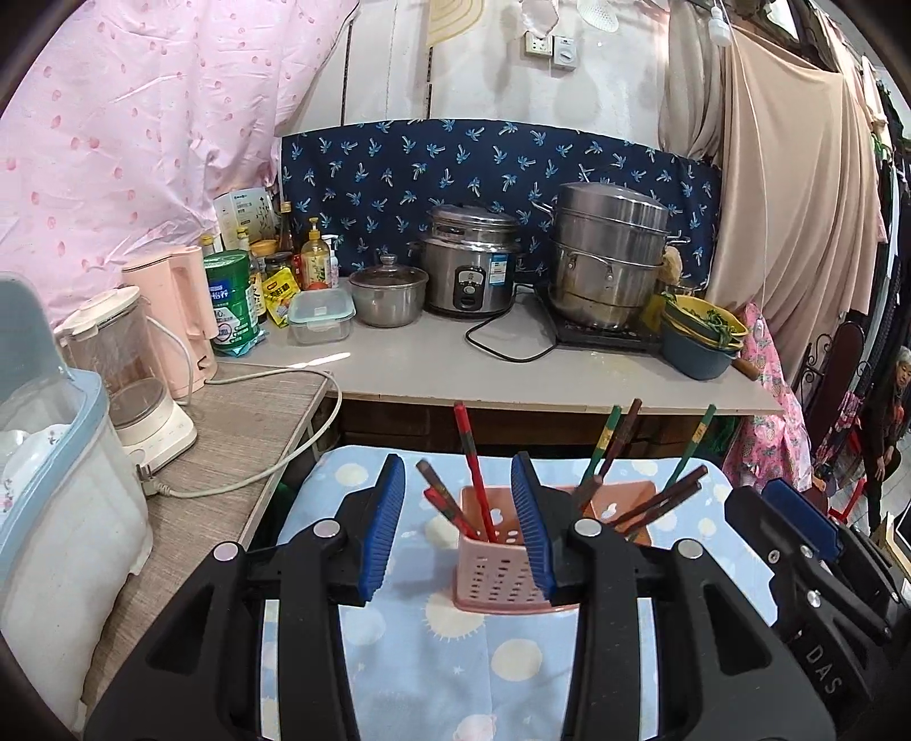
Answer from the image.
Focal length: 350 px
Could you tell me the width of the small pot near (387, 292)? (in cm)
Approx. 17.5 cm.
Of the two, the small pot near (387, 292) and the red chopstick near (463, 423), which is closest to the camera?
The red chopstick.
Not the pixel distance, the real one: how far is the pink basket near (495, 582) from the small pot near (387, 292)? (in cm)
Approx. 62.4 cm.
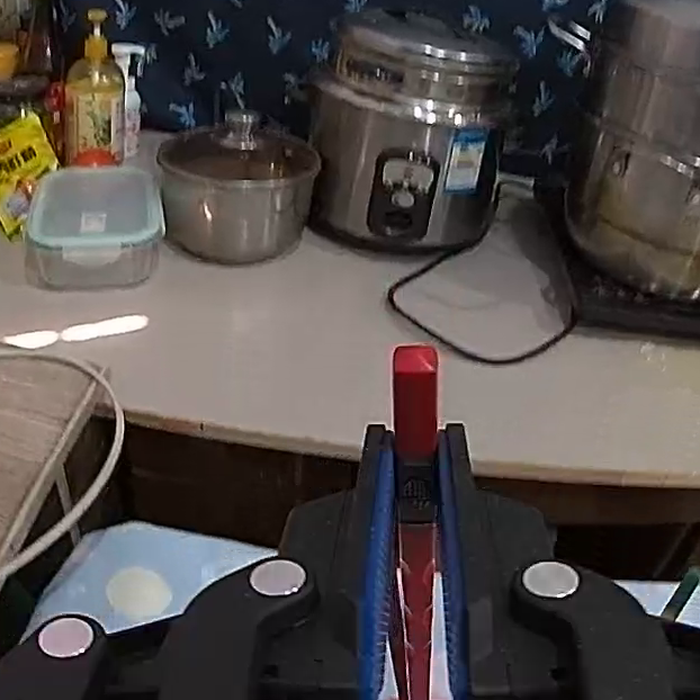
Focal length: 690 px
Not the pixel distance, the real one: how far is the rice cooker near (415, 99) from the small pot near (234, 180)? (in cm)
Approx. 21.2 cm.
